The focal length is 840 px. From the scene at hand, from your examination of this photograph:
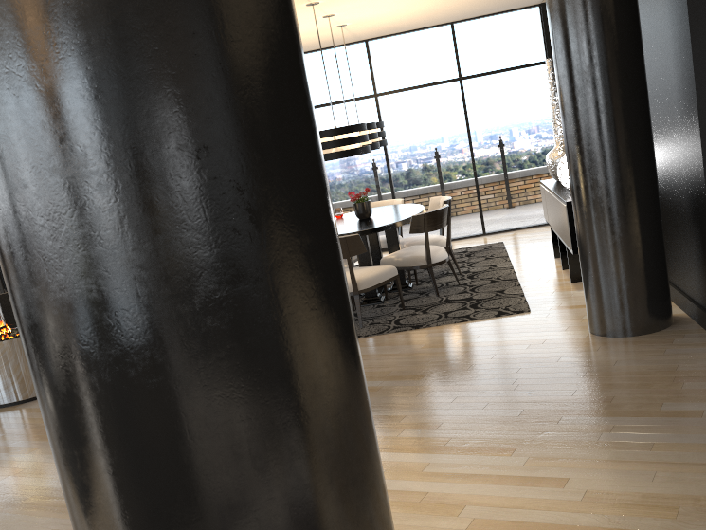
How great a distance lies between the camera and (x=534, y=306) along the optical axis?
6697 mm

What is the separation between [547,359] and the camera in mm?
5258

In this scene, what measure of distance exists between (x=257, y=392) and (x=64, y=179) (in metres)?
0.69

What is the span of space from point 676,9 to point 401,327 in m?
3.09

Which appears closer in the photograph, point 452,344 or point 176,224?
point 176,224

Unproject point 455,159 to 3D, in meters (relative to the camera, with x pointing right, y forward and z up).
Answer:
(1.33, 10.96, 1.37)

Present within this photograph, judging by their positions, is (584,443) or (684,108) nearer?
(584,443)

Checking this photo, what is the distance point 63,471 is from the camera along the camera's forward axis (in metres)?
2.17

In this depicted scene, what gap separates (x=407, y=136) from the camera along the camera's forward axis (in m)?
11.0

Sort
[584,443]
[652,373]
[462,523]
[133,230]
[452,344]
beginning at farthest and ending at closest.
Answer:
[452,344]
[652,373]
[584,443]
[462,523]
[133,230]

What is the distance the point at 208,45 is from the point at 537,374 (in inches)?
139

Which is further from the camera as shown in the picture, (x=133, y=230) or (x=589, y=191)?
(x=589, y=191)

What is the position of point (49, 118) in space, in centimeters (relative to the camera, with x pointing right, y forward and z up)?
(-69, 195, 33)

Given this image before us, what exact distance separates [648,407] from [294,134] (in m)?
2.80

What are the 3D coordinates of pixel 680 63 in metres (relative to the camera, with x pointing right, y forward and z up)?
(1.95, 5.02, 1.19)

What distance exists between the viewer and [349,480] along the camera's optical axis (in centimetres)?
227

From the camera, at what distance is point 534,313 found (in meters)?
6.48

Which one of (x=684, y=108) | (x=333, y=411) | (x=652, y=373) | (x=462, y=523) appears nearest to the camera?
(x=333, y=411)

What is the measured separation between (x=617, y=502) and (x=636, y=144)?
2687 millimetres

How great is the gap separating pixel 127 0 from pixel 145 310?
0.71m

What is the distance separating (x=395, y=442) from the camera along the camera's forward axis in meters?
4.34

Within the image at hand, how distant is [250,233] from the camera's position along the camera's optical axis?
6.82 feet

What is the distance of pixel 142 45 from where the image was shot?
195 cm
